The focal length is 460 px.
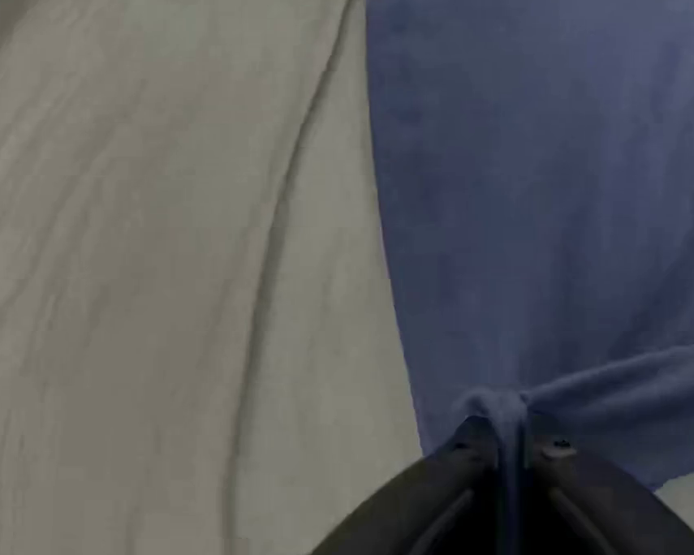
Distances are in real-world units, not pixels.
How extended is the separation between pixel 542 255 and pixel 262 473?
127 mm

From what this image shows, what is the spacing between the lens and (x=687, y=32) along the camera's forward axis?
0.175 meters

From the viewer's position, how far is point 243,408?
157 millimetres

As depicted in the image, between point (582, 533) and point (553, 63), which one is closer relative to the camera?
point (582, 533)

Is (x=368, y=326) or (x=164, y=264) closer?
(x=368, y=326)

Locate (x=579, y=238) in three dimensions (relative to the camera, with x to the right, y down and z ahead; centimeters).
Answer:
(8.9, -1.4, 16.2)

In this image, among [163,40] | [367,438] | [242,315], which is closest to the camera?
[367,438]

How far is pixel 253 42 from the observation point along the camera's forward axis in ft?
0.760

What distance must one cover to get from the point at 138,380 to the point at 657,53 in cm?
28.1

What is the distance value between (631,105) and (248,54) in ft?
0.646

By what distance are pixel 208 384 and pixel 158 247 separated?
0.064 m

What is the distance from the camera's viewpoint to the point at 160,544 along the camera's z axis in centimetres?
14.7

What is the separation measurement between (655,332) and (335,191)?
0.139m

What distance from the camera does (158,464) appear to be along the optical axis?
0.518 ft

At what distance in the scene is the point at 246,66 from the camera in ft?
0.736

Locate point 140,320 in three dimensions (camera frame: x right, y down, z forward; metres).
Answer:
(-0.085, 0.018, 0.182)

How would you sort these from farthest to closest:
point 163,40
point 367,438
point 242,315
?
1. point 163,40
2. point 242,315
3. point 367,438

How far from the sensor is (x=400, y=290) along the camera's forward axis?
168mm

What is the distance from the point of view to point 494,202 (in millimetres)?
171

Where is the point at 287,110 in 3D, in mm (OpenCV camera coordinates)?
(-30, -74, 204)

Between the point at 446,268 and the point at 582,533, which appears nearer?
the point at 582,533

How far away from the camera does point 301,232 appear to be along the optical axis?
0.594ft

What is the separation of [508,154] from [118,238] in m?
0.177
